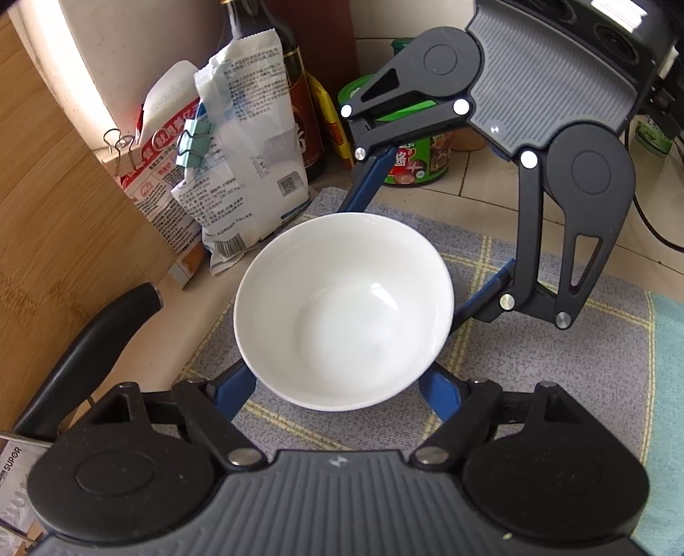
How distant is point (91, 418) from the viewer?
6.3 centimetres

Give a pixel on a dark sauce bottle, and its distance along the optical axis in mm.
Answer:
(295, 86), 219 mm

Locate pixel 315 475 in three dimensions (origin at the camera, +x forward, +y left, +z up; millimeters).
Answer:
(52, 4, -35)

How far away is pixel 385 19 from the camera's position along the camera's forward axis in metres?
0.256

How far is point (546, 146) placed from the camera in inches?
3.95

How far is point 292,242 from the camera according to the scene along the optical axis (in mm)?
175

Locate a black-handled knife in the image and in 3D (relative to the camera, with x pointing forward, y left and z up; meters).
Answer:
(86, 351), at (0.133, 0.140, -0.035)

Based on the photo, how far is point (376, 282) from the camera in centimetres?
17.9

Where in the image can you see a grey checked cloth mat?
(556, 364)

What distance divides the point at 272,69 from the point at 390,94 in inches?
4.13

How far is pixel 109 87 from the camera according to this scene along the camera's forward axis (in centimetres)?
17.5

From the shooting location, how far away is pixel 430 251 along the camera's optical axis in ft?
0.499

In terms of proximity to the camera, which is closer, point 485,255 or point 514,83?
point 514,83

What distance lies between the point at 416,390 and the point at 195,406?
5.05 inches

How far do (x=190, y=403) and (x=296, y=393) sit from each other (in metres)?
0.056

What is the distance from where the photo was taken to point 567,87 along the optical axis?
8.4cm

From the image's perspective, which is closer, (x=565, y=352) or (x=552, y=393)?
(x=552, y=393)

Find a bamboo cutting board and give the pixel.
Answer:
(56, 214)

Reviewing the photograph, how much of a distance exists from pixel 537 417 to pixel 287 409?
0.144m

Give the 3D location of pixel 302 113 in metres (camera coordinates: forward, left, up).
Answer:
(0.242, 0.031, 0.149)

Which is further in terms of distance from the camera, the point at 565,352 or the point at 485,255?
the point at 485,255

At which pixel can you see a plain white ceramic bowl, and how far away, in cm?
(344, 310), 17.8 cm
